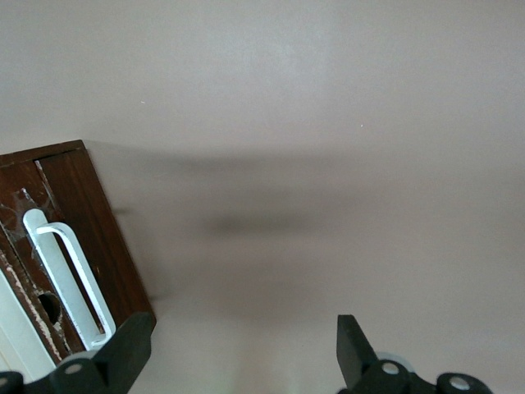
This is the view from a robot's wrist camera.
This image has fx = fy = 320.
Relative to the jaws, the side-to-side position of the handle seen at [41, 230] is 24.1 centimetres left.
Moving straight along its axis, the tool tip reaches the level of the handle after 19.7 centimetres.
